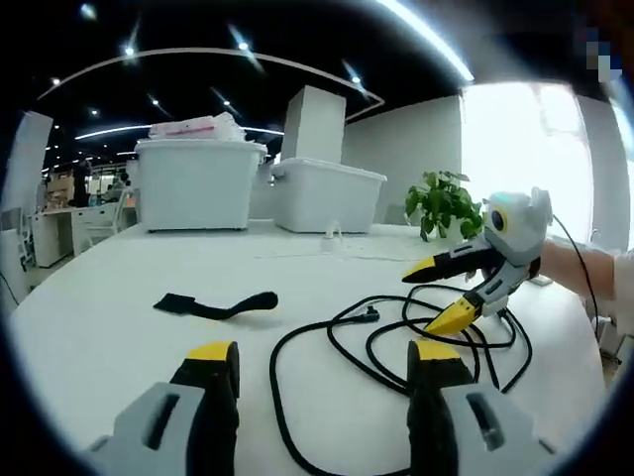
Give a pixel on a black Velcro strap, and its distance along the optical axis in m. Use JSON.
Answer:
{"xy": [260, 300], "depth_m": 0.180}

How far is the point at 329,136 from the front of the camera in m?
2.832

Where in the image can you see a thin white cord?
(327,243)

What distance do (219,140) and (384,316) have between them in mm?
588

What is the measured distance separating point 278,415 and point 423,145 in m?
3.165

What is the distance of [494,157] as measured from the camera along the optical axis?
1645 mm

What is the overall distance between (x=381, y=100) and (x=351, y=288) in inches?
147.20

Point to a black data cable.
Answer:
(369, 346)

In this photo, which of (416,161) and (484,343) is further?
(416,161)

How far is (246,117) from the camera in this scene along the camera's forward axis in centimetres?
389.6

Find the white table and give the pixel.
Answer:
(99, 327)

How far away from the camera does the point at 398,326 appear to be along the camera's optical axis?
0.192 m

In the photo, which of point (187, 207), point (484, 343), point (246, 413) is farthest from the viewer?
point (187, 207)

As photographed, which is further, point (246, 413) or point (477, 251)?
point (477, 251)

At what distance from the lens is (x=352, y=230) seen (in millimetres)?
789

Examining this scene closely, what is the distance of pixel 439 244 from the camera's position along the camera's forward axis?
741 mm

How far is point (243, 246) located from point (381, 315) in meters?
0.348

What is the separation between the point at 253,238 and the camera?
53.5cm

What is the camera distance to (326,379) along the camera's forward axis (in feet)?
0.412

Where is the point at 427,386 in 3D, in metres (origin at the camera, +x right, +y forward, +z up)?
(0.042, 0.063, -0.059)

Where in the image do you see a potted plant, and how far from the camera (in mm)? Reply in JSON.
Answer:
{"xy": [446, 203], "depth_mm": 732}

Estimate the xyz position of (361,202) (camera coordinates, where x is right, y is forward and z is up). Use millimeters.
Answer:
(137, 763, 145)
